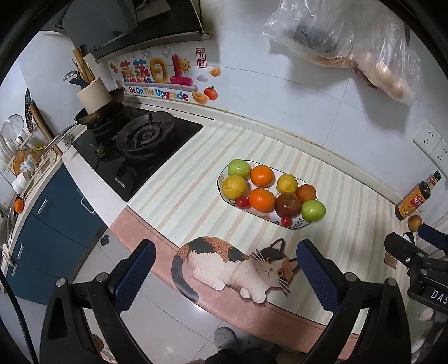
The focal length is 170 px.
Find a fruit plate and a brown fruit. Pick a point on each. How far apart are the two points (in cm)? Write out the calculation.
Fruit plate: pixel (271, 216), depth ≈ 41.3 cm
Brown fruit: pixel (288, 205), depth ≈ 37.6 cm
Offset across the image ≈ 4.4 cm
Depth offset = 41.3 − 37.6 = 3.7 cm
Total distance = √(offset across the image² + depth offset²) = √(4.4² + 3.7²) = 5.7 cm
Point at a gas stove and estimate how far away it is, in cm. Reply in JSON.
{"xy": [125, 148], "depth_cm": 54.3}
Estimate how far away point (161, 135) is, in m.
0.584
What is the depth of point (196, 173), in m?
0.513
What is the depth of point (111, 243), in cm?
115.3
